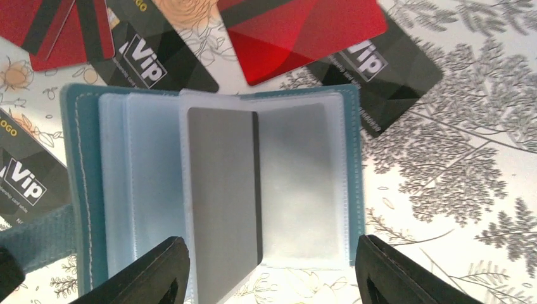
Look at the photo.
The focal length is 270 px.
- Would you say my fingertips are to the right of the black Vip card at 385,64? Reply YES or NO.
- NO
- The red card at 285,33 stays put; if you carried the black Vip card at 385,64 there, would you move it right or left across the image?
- Left
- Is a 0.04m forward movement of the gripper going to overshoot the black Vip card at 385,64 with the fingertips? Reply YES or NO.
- NO
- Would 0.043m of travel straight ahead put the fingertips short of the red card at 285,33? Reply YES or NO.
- YES
